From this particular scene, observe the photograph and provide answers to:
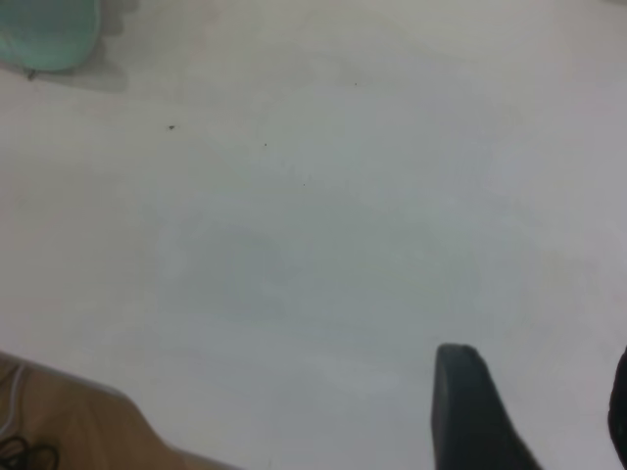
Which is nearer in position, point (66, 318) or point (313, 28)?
point (66, 318)

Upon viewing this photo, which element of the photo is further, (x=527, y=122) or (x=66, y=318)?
(x=527, y=122)

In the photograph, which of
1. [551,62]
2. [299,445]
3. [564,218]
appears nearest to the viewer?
[299,445]

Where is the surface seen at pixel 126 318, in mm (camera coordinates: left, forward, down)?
(139, 460, 61)

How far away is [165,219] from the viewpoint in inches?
19.95

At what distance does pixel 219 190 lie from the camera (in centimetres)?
52.5

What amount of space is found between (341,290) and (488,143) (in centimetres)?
21.3

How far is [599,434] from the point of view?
1.407 feet

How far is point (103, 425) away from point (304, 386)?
95.7 centimetres

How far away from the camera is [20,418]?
1252 mm

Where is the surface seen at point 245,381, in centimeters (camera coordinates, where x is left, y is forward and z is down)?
(4.6, 43.9, 10.4)

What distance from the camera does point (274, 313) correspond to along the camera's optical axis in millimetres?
467

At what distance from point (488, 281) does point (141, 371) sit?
0.923ft

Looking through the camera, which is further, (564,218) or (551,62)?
(551,62)

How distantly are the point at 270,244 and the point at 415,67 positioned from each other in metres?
0.258

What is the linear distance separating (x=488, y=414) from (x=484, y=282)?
41.0 centimetres

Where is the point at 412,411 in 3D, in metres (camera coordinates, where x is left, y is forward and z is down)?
(-0.076, 0.432, 0.124)

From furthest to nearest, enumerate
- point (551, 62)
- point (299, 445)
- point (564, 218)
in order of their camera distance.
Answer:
point (551, 62)
point (564, 218)
point (299, 445)

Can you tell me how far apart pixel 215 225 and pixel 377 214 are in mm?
141

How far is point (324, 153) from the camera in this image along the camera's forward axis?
552mm

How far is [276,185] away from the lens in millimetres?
531

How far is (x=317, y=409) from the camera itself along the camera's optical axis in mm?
430

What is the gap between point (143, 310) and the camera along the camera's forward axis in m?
0.464
